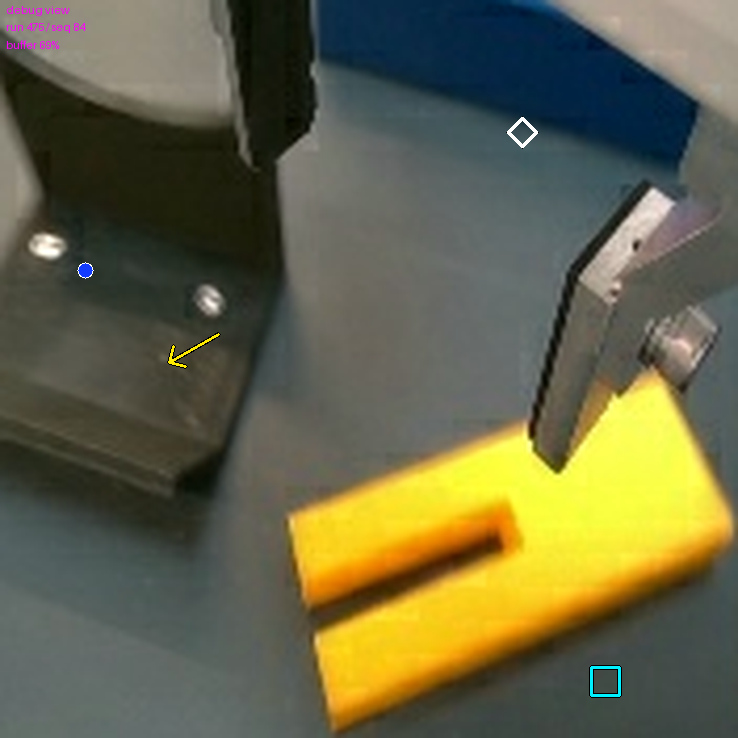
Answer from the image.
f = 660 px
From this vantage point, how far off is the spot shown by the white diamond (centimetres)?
34 centimetres
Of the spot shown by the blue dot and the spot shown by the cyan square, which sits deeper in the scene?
the spot shown by the blue dot
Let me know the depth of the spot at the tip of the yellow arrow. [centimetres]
26 centimetres
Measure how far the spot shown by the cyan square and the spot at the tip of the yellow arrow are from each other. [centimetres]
19 centimetres
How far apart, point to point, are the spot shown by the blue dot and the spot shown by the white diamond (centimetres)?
22 centimetres
